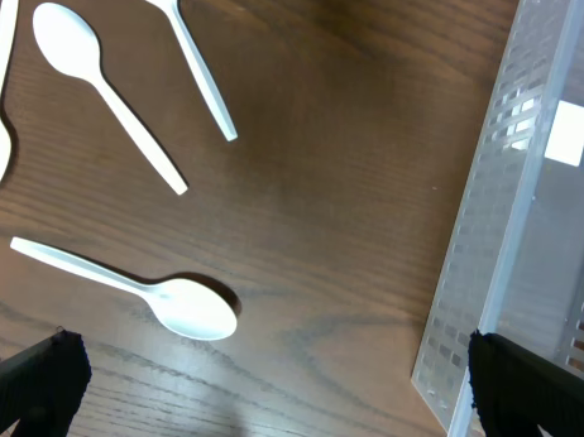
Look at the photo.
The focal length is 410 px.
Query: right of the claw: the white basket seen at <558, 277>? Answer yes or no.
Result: Yes.
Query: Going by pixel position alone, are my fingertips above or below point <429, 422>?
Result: Above.
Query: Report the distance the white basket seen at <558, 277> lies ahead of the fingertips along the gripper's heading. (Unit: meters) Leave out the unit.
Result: 0.181
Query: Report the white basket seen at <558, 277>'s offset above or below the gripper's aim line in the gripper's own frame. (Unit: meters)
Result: 0.107 down
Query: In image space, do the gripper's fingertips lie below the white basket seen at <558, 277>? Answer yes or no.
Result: Yes.
